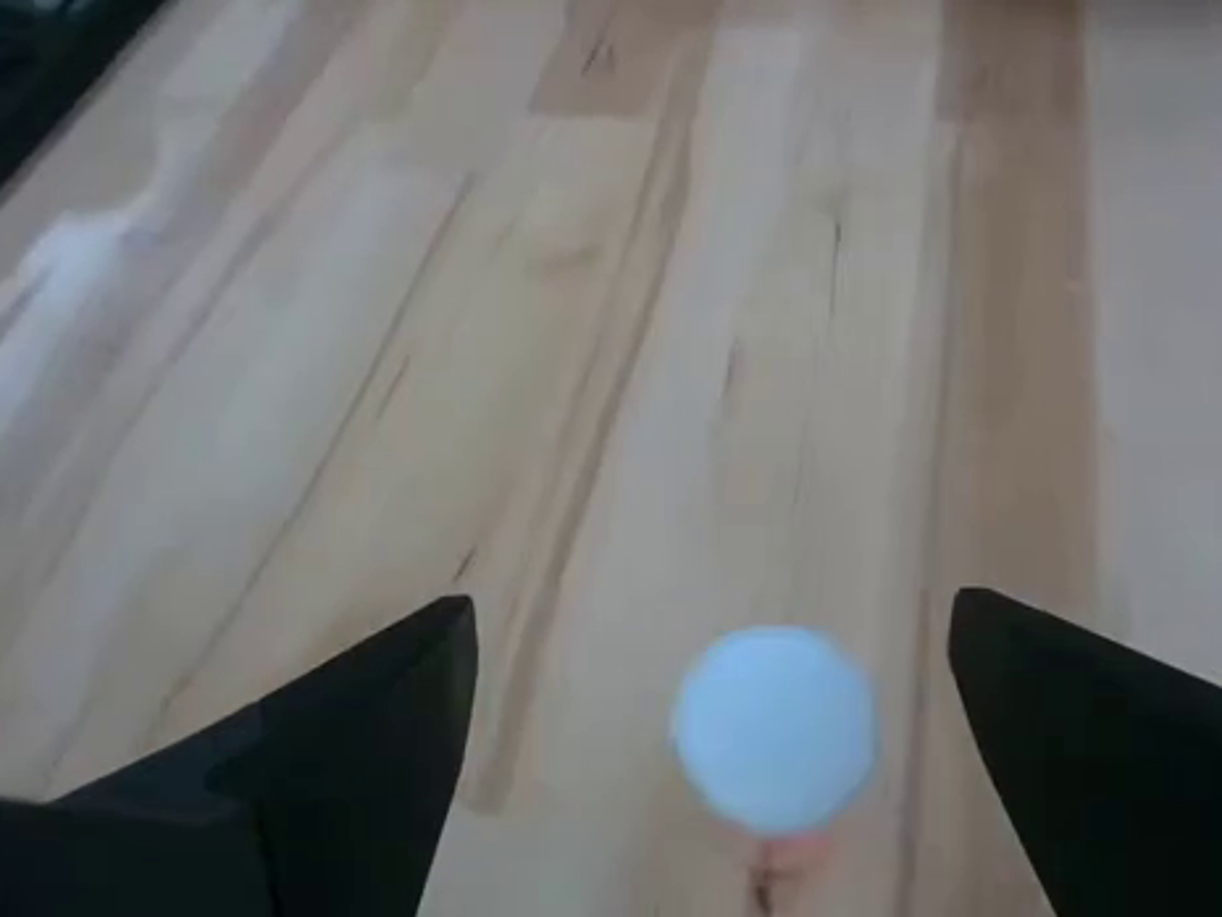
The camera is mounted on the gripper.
To grasp the white cap, what opening width is needed?
A) 67 millimetres
B) 41 millimetres
C) 108 millimetres
D) 25 millimetres
D
What's the distance to the white cap from the camera position?
A) 108 millimetres
B) 153 millimetres
A
